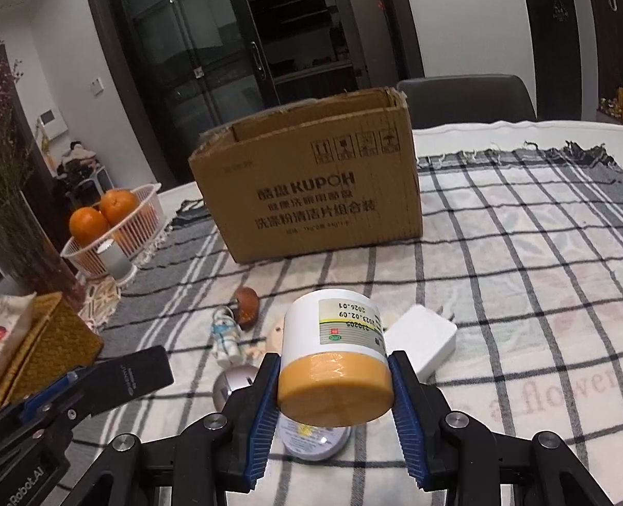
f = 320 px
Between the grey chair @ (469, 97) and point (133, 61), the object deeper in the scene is point (133, 61).
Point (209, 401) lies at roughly 9.7 inches from the camera.
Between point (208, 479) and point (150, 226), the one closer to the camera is point (208, 479).
